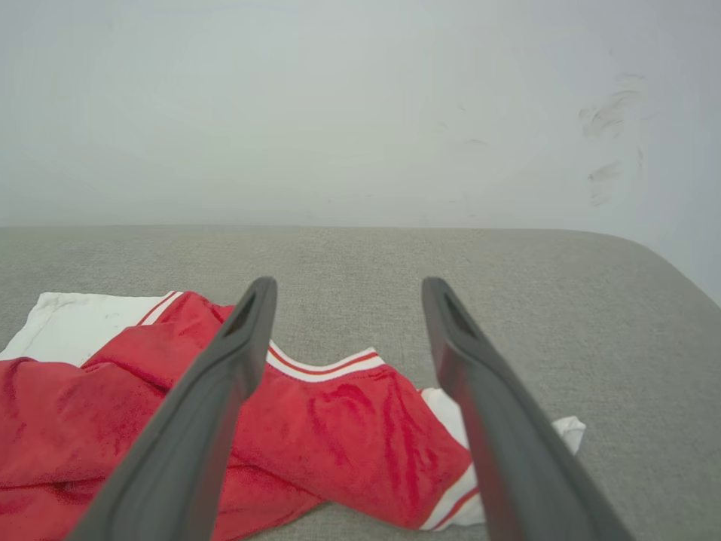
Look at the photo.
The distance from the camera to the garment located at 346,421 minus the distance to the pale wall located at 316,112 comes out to -13.8 inches.
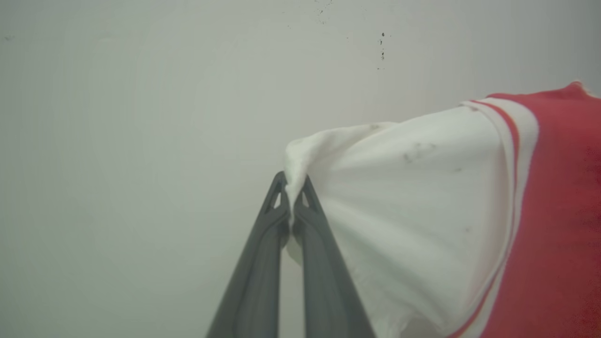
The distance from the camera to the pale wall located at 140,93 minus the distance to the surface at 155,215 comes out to -2.2 inches.
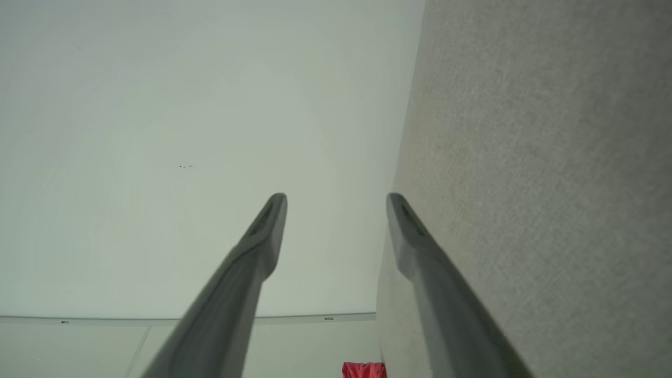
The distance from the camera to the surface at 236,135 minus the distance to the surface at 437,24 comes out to 13.4 inches.
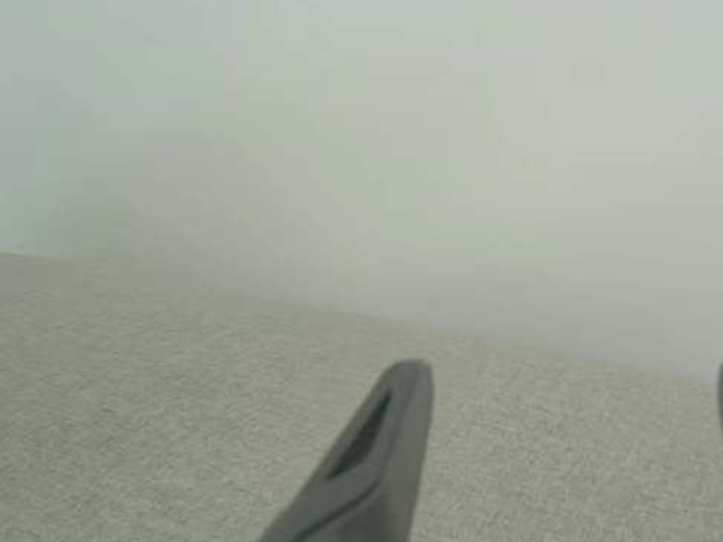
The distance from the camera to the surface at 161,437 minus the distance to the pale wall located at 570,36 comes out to -4.1 inches.
